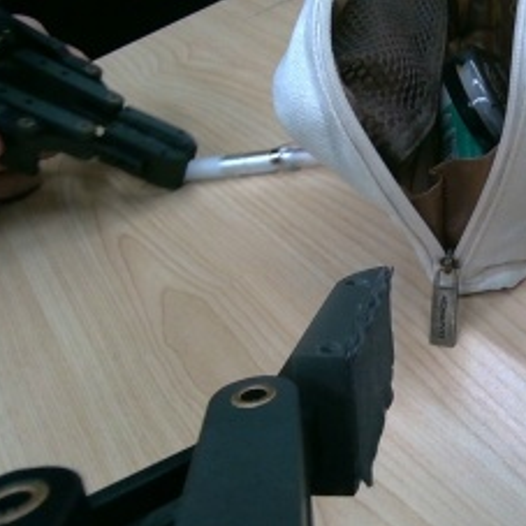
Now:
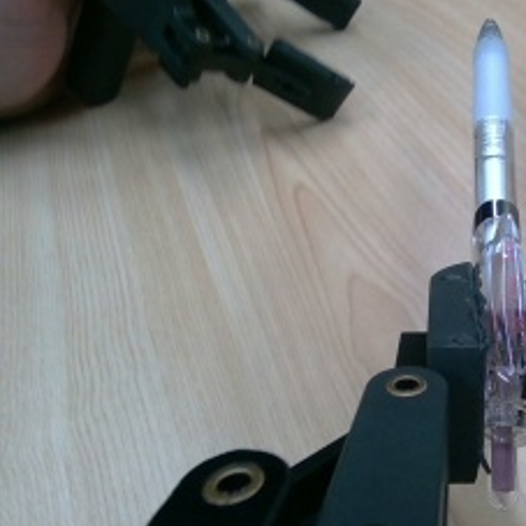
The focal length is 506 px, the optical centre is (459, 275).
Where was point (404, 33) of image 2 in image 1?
[212, 102]
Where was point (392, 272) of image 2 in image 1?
[196, 278]
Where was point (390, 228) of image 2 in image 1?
[195, 247]
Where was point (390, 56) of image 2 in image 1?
[200, 123]
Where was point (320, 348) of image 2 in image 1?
[138, 346]
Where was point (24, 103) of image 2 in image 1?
out of view
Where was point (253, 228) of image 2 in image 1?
[84, 276]
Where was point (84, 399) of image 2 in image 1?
out of view
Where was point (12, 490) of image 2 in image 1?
out of view
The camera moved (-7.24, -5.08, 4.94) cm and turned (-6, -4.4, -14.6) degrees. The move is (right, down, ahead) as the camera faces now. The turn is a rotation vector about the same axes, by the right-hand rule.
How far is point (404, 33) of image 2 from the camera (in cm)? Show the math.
In image 1: (212, 102)
Lens distortion: small
With the camera's turn undone = (212, 102) rotated by (6, 4.4, 14.6) degrees = (306, -7)
Disparity in x = 306 - 404 = -98 px
Pixels from centre = 306 - 459 = -153 px
Depth = (focal length · move right - pixels from centre · move ahead) / disparity = (506 · (-7.24) - (-153) · 4.94) / (-98) = (-3663.44 - (-755.82)) / (-98) = -2907.62 / (-98) = 29.7 cm
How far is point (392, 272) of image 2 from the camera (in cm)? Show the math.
In image 1: (196, 278)
Lens distortion: small
With the camera's turn undone = (196, 278) rotated by (6, 4.4, 14.6) degrees = (255, 166)
Disparity in x = 255 - 392 = -137 px
Pixels from centre = 255 - 459 = -204 px
Depth = (focal length · move right - pixels from centre · move ahead) / disparity = (506 · (-7.24) - (-204) · 4.94) / (-137) = (-3663.44 - (-1007.76)) / (-137) = -2655.68 / (-137) = 19.4 cm
